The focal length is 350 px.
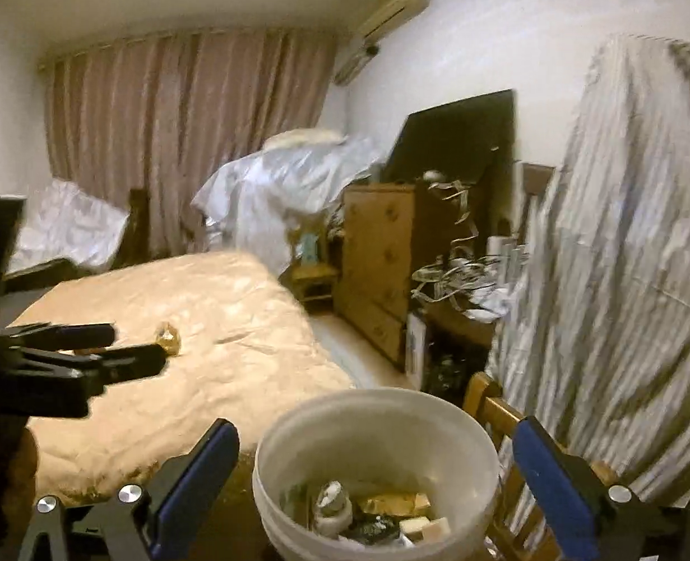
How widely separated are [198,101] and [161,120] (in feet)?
1.11

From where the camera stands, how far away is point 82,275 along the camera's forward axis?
174.7cm

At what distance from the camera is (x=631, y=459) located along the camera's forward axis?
39.8cm

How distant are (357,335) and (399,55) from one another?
1901mm

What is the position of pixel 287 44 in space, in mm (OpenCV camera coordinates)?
(-563, -2140, 2542)

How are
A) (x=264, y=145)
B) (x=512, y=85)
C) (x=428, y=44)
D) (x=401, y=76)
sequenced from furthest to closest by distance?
(x=264, y=145), (x=401, y=76), (x=428, y=44), (x=512, y=85)

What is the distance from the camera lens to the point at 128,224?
7.189 ft

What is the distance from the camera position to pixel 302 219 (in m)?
2.27

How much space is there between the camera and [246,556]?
0.37 metres

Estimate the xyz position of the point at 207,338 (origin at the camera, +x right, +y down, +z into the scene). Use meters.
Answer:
(-0.265, 0.104, 0.617)

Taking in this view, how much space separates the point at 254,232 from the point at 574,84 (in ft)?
6.36

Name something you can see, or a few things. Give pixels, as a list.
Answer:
- gold wrapper [170,337]

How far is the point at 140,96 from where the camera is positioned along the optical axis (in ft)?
7.10

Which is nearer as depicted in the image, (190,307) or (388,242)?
(190,307)

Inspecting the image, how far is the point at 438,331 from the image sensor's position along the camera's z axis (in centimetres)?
116.8

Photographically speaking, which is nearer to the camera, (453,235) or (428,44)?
(453,235)

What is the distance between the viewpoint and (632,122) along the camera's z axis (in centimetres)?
44.5

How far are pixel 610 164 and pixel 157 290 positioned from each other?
3.977 ft
